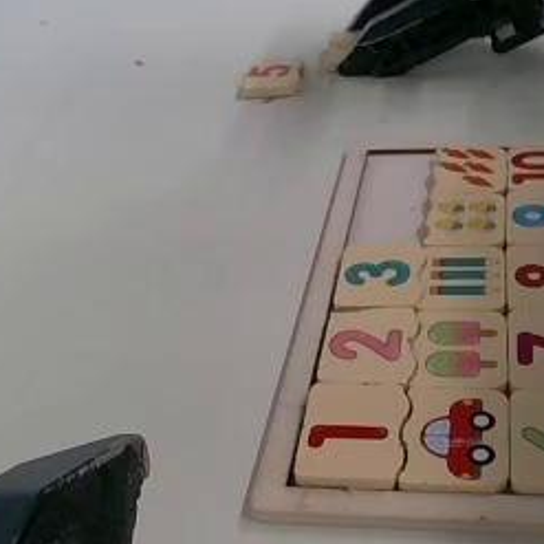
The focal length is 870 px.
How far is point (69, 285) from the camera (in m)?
0.311
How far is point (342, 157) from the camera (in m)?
0.363
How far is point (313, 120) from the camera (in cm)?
39.4
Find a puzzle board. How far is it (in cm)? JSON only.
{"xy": [512, 360], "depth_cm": 25.5}
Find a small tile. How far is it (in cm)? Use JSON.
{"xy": [457, 426], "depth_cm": 23.7}
